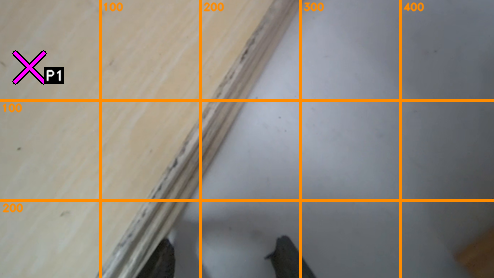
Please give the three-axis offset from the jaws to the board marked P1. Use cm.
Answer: Left 8.2 cm / up 5.9 cm / forward 3.4 cm
